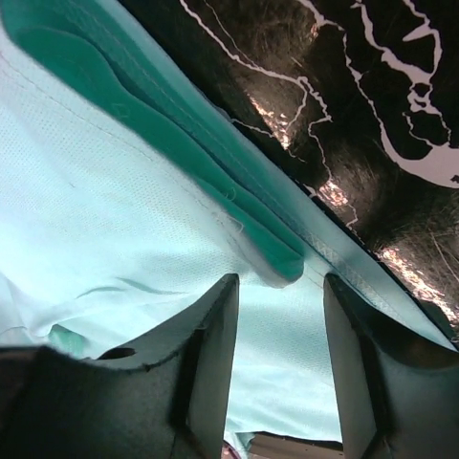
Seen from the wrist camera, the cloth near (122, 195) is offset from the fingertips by 0.060 meters left.
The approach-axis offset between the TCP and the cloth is 0.021 meters.
